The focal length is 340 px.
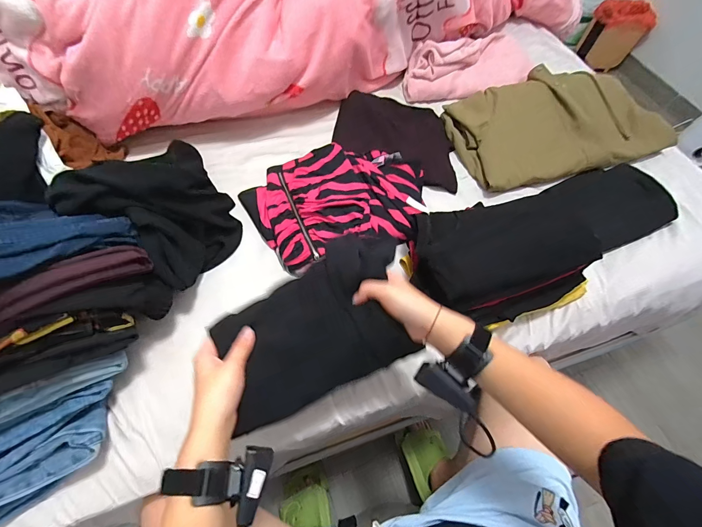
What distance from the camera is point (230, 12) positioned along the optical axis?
2.085 ft

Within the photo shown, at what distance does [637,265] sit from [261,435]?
0.76m

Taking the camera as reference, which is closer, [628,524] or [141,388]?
[628,524]

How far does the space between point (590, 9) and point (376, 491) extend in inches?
93.30

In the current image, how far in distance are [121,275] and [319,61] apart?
567mm

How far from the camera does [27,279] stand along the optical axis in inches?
14.77

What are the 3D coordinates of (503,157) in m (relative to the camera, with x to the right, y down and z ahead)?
(0.334, -0.231, 0.743)

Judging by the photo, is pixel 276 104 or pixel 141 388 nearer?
pixel 141 388

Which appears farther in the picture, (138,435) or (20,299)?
(138,435)

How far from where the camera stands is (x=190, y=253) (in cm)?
56.8

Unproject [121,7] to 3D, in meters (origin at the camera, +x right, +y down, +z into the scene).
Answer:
(-0.386, -0.430, 0.572)

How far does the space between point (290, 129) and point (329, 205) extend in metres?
0.33

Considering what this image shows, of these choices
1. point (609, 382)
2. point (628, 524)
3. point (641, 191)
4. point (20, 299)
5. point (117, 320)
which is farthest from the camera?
point (609, 382)

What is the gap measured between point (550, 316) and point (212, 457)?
23.24 inches

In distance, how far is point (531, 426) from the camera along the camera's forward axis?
14.63 inches

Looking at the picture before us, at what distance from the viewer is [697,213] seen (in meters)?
0.71

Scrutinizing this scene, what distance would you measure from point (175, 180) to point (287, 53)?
364 mm

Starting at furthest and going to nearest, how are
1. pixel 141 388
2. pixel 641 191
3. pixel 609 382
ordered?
1. pixel 609 382
2. pixel 641 191
3. pixel 141 388

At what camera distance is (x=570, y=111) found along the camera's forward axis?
0.80 metres

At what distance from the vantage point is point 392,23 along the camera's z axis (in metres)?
0.80

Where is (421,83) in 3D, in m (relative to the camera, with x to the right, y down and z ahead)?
(0.181, -0.461, 0.871)

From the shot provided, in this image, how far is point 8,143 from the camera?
550mm

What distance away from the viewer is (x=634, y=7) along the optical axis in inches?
65.62
